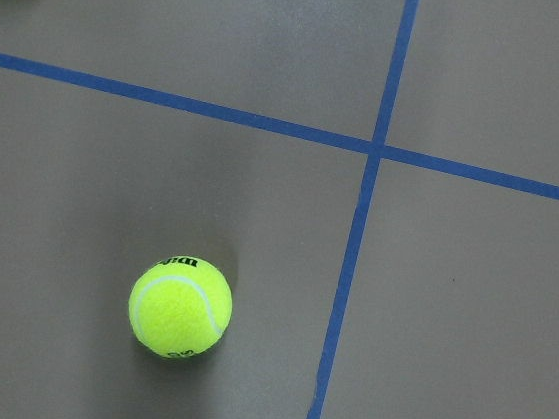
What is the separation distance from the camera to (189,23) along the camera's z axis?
0.355 meters

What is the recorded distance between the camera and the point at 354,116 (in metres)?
0.359

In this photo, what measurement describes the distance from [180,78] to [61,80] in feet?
0.296

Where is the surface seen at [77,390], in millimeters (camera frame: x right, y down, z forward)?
(-155, 139, 348)

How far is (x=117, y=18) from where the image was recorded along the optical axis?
1.157ft

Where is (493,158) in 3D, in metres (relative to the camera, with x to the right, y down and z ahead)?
(0.167, -0.040, 0.363)

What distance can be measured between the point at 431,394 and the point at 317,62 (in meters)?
0.273

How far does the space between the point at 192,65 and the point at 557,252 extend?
320mm

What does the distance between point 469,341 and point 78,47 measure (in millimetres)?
378

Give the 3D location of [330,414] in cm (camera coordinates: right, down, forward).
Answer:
(4.0, 15.9, 35.6)

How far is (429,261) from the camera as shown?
1.182ft

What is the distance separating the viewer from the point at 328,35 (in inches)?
14.14

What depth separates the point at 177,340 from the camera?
29.2 centimetres

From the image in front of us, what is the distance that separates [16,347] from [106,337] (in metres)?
0.069

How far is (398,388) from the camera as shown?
0.358 metres

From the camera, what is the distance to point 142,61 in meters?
0.353

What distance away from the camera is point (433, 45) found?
0.362 m

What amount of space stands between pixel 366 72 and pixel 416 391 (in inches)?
9.89
